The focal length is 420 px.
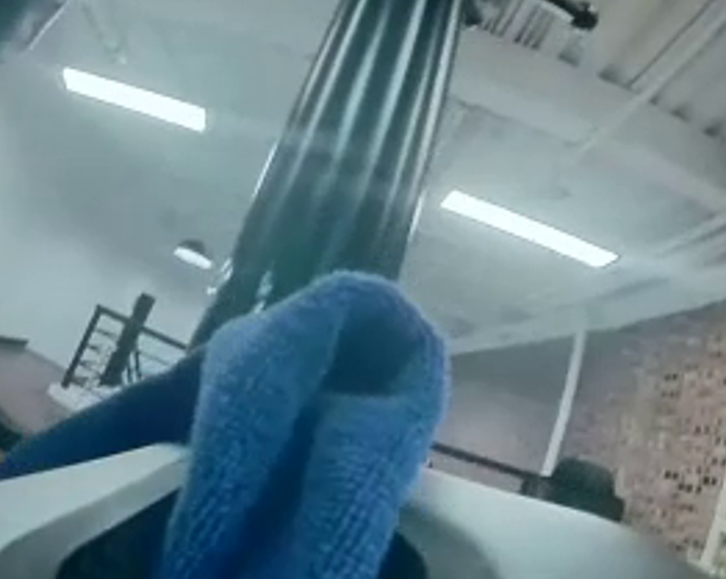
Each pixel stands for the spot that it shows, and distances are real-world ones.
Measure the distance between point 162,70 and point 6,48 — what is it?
3402 millimetres

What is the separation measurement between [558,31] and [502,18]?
0.273 m

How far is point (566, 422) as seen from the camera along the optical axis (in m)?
3.558

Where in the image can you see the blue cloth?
(300, 422)

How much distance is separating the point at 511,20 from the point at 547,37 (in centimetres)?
19.6

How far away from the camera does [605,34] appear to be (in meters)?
1.700

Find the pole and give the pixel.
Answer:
(383, 84)

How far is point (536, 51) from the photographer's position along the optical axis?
6.248 feet

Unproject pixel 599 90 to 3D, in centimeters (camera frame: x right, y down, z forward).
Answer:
(122.5, -93.5, 191.8)

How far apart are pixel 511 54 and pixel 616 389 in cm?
259.9

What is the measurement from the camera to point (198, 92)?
9.666 feet

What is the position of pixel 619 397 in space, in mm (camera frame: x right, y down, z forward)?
(1962, 836, 3127)

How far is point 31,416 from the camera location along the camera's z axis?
92.76 inches

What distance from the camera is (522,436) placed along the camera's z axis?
4018 millimetres

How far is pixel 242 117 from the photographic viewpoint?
3.177 metres

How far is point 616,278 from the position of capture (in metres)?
3.416
